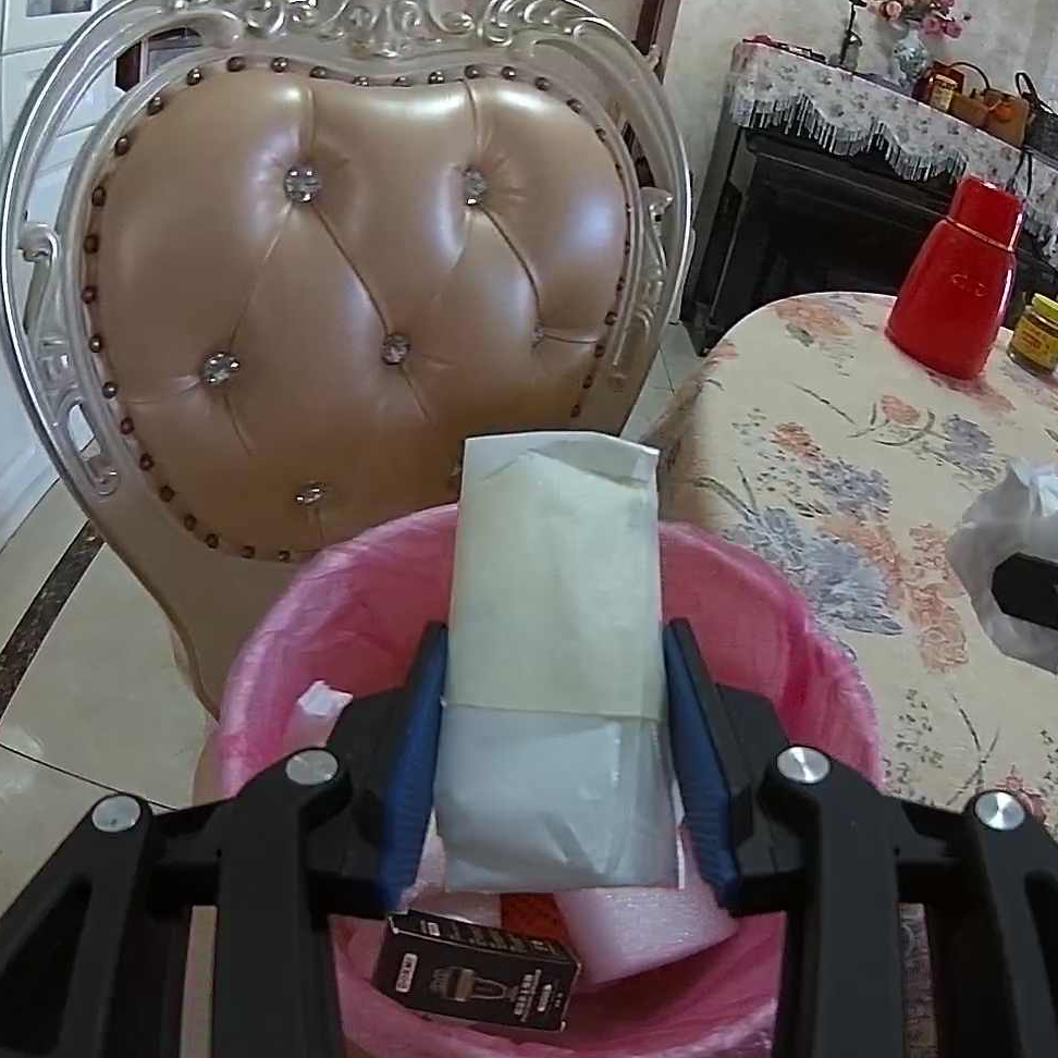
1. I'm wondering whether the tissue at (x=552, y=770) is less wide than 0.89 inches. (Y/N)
N
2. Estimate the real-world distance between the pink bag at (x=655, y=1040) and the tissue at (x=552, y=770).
roughly 5.2 inches
